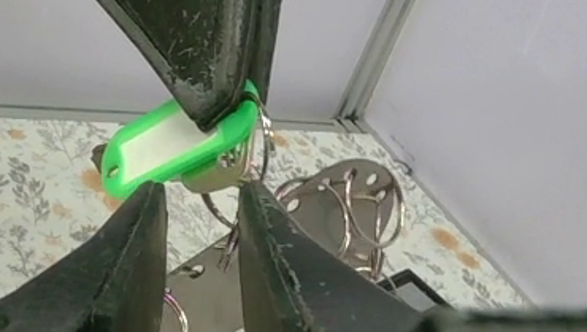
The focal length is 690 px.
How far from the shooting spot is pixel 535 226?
2.979ft

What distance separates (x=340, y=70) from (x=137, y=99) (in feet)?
1.128

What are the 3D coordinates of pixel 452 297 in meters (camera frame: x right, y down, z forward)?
(0.178, 0.148, 0.828)

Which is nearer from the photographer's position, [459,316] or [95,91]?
[459,316]

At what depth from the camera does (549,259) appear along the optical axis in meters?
0.892

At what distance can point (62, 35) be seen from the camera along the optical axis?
2.825ft

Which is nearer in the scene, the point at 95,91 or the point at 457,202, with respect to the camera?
the point at 95,91

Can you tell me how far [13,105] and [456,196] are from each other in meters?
0.629

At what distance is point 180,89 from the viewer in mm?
165

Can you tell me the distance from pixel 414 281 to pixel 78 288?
2.393 feet

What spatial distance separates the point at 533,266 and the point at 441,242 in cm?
11.2

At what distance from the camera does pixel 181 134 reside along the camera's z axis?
0.554ft

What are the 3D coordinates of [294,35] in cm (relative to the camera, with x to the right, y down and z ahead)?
(-0.1, -19.9, 104.5)

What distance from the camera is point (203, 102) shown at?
161mm

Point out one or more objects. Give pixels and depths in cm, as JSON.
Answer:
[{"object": "green tag", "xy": [173, 146], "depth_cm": 16.8}]

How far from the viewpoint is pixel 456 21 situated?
1008mm

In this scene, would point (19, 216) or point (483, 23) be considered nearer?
point (19, 216)

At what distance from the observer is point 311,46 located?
3.527 feet
